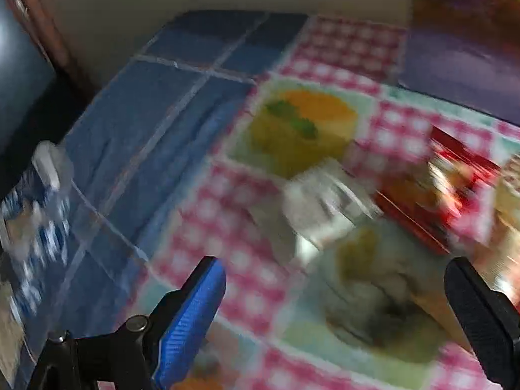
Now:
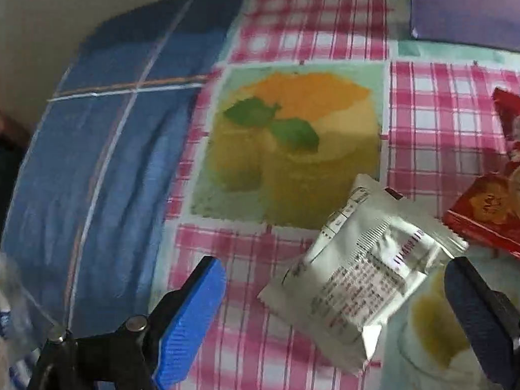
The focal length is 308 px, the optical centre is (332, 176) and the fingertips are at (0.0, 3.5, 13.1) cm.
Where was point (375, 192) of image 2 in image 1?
[336, 169]
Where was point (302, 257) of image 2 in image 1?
[281, 194]
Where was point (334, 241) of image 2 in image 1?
[302, 187]
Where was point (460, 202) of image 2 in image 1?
[385, 187]
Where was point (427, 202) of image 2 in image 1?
[367, 184]
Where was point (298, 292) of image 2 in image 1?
[272, 212]
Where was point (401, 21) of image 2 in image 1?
[398, 73]
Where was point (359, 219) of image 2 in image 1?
[322, 181]
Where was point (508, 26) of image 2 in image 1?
[468, 90]
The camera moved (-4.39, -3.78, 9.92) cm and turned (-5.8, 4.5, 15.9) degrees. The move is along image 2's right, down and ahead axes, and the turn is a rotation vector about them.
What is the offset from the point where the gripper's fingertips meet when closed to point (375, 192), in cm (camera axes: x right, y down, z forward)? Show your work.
Same point in image 1: (336, 169)
Lens distortion: small
With the camera's turn undone = (336, 169) rotated by (5.8, -4.5, -15.9) degrees = (306, 140)
Disparity in x = 306 − 375 = -69 px
Pixels from centre = 306 − 332 = -26 px
Depth = (focal length × move right − pixels from centre × move ahead) / disparity = (308 × (-4.39) − (-26) × 9.92) / (-69) = (-1352.12 − (-257.92)) / (-69) = -1094.2 / (-69) = 15.9 cm
Right of the camera = (x − centre x) × depth / focal length = (375 − 332) × 15.9 / 308 = 2.2 cm
Down from the camera = (y − centre y) × depth / focal length = (192 − 176) × 15.9 / 308 = 0.8 cm
From the fingertips = (right, down, depth) − fingertips = (2.2, 0.8, 15.9) − (0.0, 3.5, 13.1) = (2.2, -2.7, 2.8) cm
Is that point where the fingertips would close? no
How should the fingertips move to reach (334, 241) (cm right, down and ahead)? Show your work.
Same point in image 1: (302, 187)
Lens distortion: small
With the camera's turn undone = (302, 187) rotated by (5.8, -4.5, -15.9) degrees = (278, 167)
Disparity in y = 167 − 241 = -74 px
Pixels from centre = 167 − 176 = -9 px
Depth = (focal length × move down − pixels from centre × move ahead) / disparity = (308 × (-3.78) − (-9) × 9.92) / (-74) = (-1164.24 − (-89.28)) / (-74) = -1074.96 / (-74) = 14.5 cm
Right of the camera = (x − centre x) × depth / focal length = (334 − 332) × 14.5 / 308 = 0.1 cm
Down from the camera = (y − centre y) × depth / focal length = (241 − 176) × 14.5 / 308 = 3.1 cm
From the fingertips = (right, down, depth) − fingertips = (0.1, 3.1, 14.5) − (0.0, 3.5, 13.1) = (0.1, -0.4, 1.4) cm
Is that point where the fingertips would close? maybe
